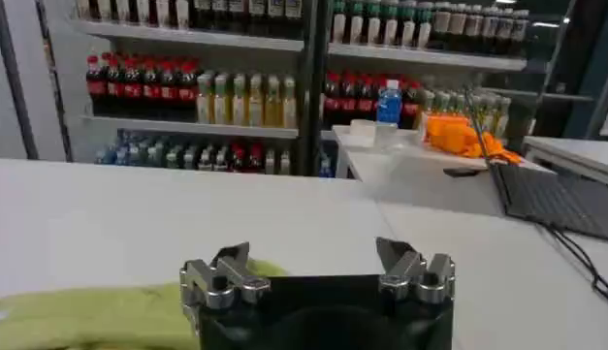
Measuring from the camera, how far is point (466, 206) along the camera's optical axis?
628 mm

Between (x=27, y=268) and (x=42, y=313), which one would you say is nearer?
(x=42, y=313)

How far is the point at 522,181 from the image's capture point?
749mm

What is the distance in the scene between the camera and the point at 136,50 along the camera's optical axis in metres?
1.55

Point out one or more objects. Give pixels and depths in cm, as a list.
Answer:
- cloth [80,316]: 30.7 cm

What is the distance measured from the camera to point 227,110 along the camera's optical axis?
4.499ft

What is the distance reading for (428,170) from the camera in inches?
32.79

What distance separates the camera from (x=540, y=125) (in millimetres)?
2439

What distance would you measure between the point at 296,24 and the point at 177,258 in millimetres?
1180

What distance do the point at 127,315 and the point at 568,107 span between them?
3082mm

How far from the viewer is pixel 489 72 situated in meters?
1.65

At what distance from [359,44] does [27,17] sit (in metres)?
1.77

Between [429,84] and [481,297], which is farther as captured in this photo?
[429,84]

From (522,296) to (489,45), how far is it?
1361 mm

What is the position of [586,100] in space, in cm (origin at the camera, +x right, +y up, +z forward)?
(204.6, 54.0, 229.2)

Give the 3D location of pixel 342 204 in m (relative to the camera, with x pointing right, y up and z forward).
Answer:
(0.072, -0.054, 0.597)

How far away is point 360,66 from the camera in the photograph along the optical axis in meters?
1.58
